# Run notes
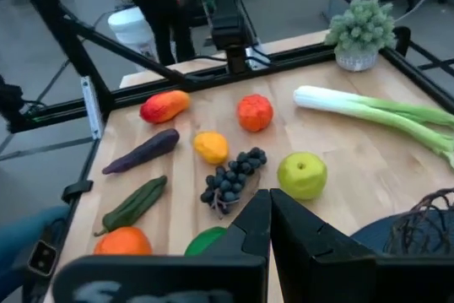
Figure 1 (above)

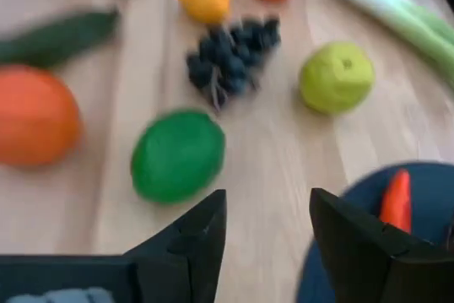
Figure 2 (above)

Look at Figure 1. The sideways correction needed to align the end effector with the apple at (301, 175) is 7.5 centimeters to the right.
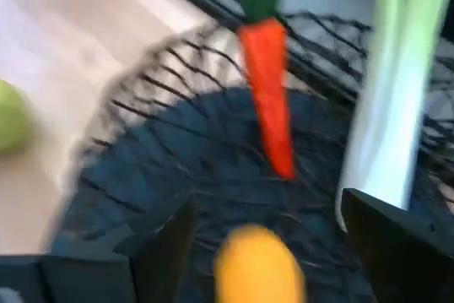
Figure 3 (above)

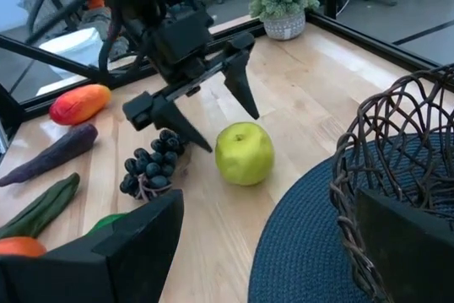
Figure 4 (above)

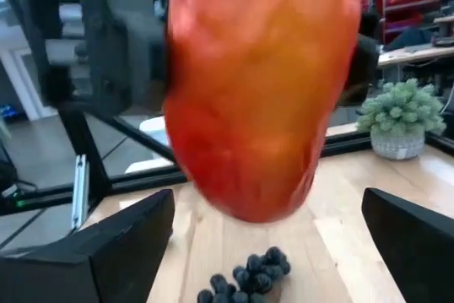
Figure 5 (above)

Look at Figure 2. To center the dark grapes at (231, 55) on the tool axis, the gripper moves 2.1 centimeters to the left and 5.1 centimeters up.
